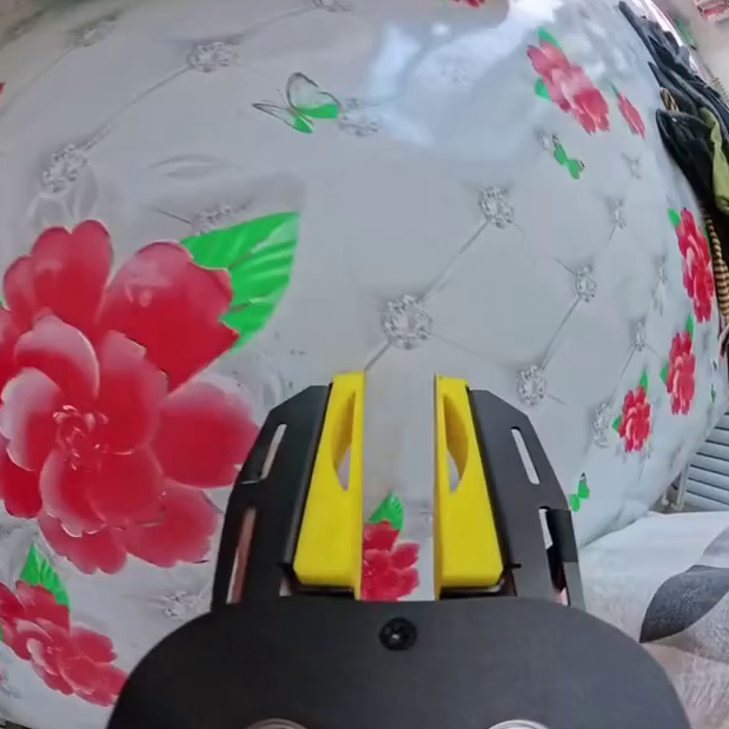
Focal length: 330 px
point 224,474 distance from lens ... 16.5 cm
point 378,488 range from camera ... 18.8 cm
point 594,244 range from camera ... 25.1 cm
point 610,325 depth (from camera) ... 26.0 cm
